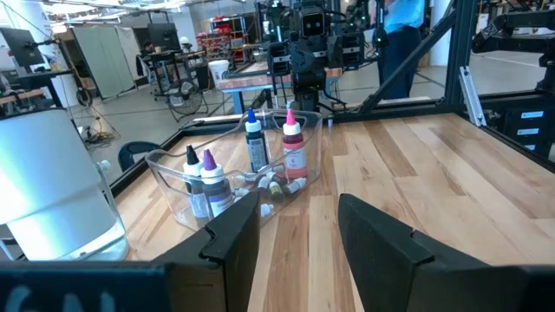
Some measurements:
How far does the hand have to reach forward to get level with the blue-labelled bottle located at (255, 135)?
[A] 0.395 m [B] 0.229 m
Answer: A
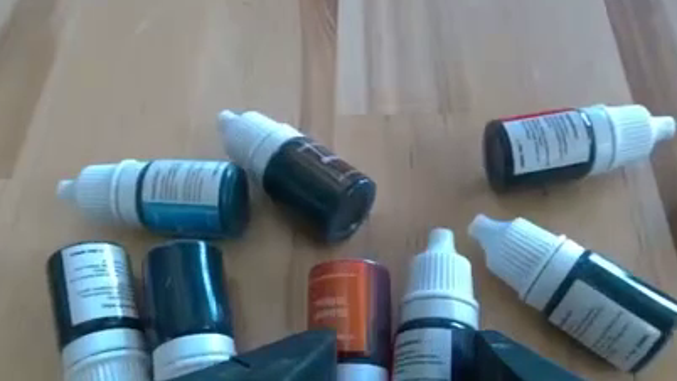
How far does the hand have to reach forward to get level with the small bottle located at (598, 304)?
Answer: 0.011 m.
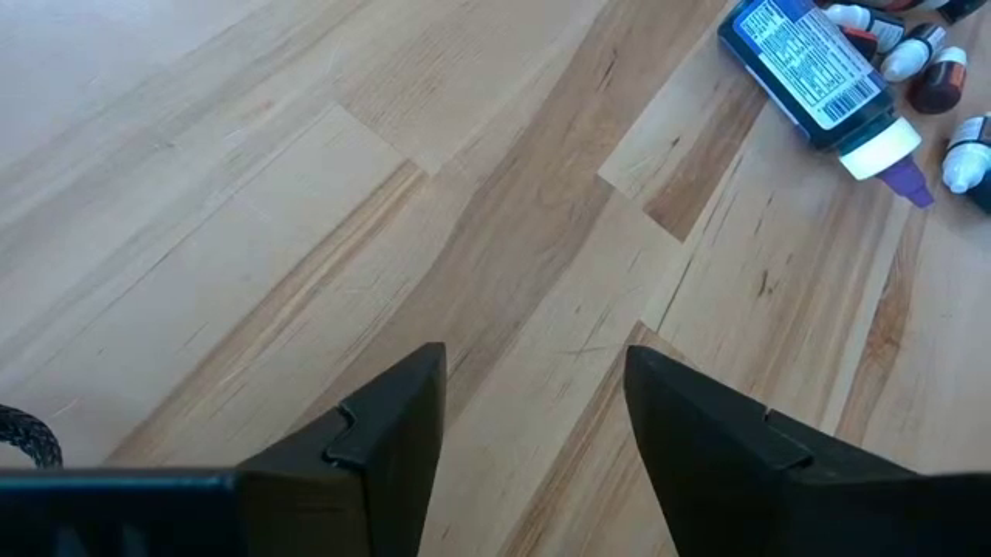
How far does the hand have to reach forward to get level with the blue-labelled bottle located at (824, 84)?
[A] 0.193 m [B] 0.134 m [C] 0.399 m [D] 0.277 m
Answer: B
